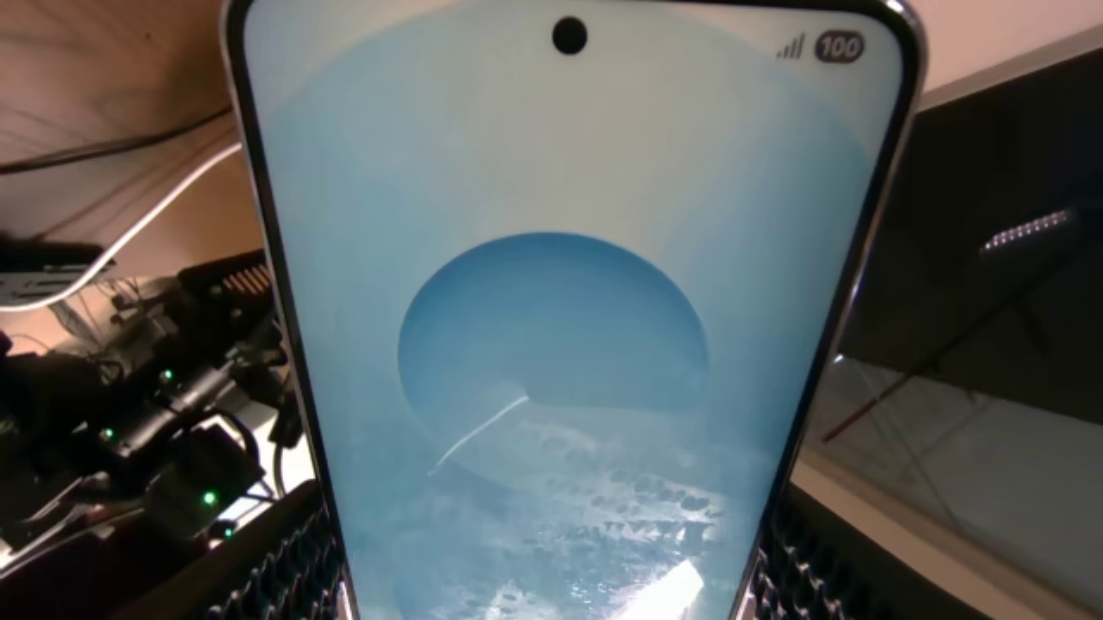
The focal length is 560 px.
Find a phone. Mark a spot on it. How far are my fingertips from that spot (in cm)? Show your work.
Where the fingertips would meet: pixel (550, 509), depth ≈ 9.5 cm
Phone: pixel (573, 178), depth ≈ 6.1 cm
Ahead = object depth − fingertip depth = 6.1 − 9.5 = -3.4 cm
Right of the fingertips ≈ 0.3 cm
Down from the fingertips ≈ -4.8 cm
Straight-line distance = √(ahead² + right² + down²) = √((-3.4)² + 0.3² + (-4.8)²) = 5.9 cm
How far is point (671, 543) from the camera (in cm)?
8.8
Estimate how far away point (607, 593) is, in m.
0.096
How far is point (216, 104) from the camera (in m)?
0.469
